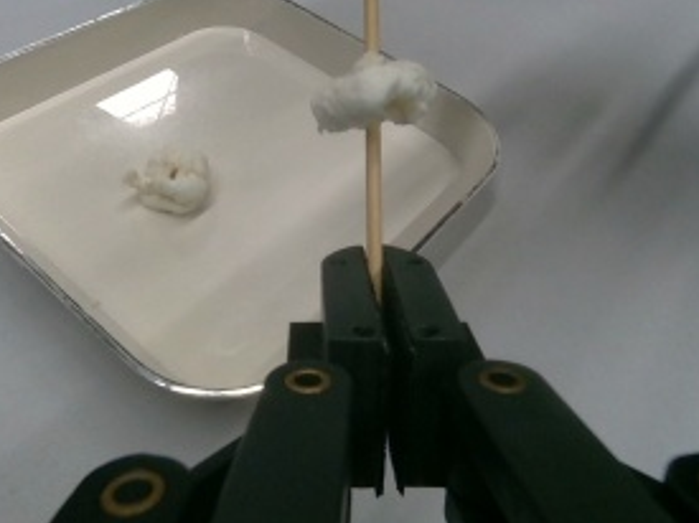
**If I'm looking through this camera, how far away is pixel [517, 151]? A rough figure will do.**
The depth is 23 centimeters.

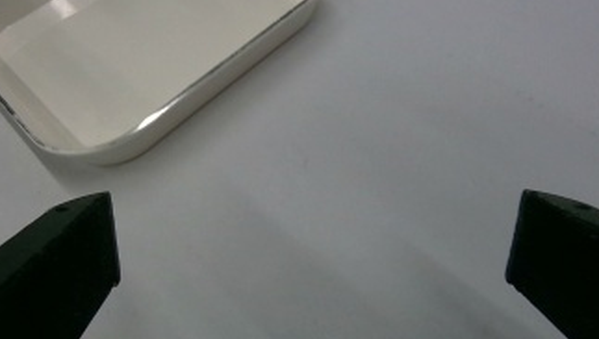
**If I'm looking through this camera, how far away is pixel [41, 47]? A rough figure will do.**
The depth is 20 centimeters.

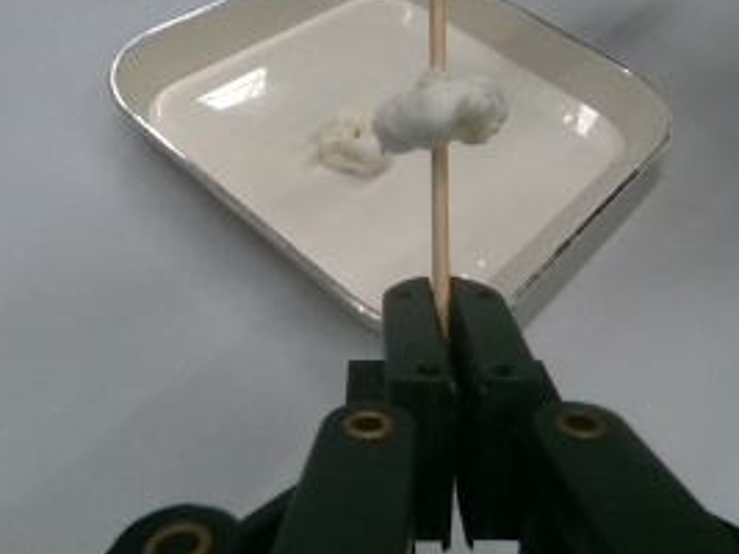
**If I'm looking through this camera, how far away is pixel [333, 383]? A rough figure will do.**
The depth is 16 centimeters.

